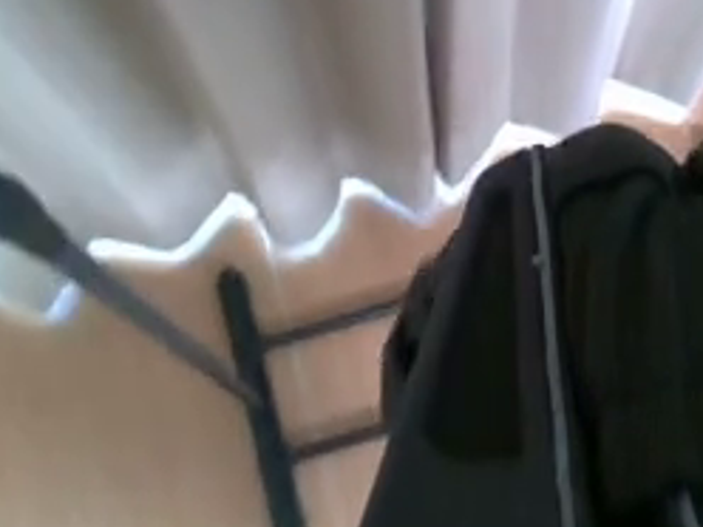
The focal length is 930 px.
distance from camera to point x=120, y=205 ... 1.21 meters
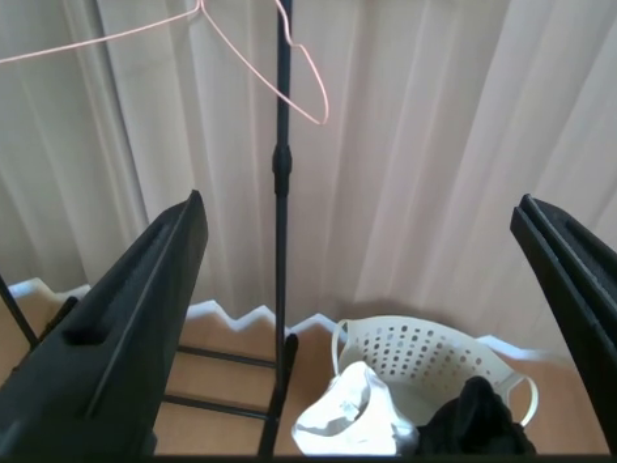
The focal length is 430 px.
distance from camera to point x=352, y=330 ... 1.06 meters
